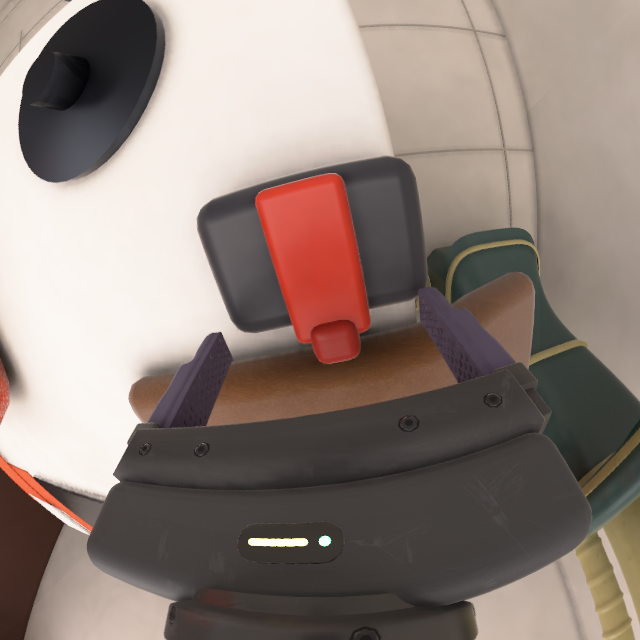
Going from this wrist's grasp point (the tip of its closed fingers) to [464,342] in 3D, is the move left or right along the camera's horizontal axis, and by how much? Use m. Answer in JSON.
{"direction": "right", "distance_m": 0.054}

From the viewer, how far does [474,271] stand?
66.6 centimetres

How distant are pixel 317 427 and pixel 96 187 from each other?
25.3 centimetres

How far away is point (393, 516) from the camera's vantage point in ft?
0.12

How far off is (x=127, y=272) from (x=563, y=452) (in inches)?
25.94

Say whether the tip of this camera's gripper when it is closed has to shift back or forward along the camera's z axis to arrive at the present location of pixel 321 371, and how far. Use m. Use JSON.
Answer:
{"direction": "forward", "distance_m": 0.048}

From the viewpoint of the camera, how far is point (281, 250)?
0.14 meters

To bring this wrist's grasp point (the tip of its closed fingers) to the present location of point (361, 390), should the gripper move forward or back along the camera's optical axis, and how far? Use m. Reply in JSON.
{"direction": "forward", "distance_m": 0.049}

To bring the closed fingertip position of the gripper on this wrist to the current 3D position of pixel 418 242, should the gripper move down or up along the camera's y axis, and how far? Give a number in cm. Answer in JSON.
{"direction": "up", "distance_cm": 4.6}

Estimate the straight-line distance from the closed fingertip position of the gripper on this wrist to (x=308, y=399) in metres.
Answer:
0.08

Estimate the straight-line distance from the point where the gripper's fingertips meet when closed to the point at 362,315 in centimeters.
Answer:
2.4

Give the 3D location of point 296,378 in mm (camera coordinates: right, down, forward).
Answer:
(-17, 43, 202)

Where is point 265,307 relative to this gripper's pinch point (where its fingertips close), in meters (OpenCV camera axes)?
(-0.031, -0.011, 0.008)

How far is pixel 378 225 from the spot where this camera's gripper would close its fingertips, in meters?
0.06

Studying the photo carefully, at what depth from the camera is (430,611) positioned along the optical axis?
0.02 m

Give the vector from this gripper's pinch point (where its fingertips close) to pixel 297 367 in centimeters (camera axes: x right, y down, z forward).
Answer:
(-1.6, 3.2, 5.2)

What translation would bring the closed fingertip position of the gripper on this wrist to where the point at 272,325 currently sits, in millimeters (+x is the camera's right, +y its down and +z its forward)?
(-29, 0, 16)

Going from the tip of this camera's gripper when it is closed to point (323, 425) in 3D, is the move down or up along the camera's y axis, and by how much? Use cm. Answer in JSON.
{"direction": "down", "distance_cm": 2.1}

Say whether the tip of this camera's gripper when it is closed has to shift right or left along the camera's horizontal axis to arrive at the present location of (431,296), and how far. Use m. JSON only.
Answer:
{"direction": "right", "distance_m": 0.055}

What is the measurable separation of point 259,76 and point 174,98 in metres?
0.07
